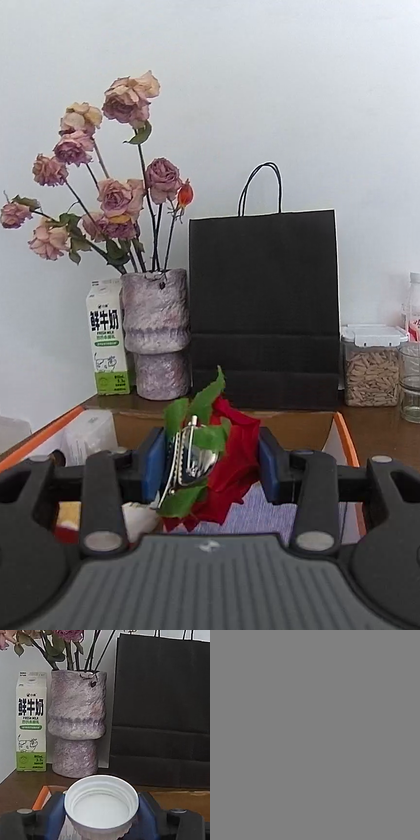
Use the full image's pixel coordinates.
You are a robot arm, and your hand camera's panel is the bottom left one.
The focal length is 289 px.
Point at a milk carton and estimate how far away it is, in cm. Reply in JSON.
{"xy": [30, 725], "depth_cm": 65.7}
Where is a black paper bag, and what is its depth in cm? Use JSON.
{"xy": [168, 717], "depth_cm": 61.5}
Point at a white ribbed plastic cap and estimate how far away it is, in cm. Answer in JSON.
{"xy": [101, 805], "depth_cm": 13.9}
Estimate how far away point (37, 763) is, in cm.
67.7
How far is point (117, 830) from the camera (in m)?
0.13
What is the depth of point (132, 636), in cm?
60.2
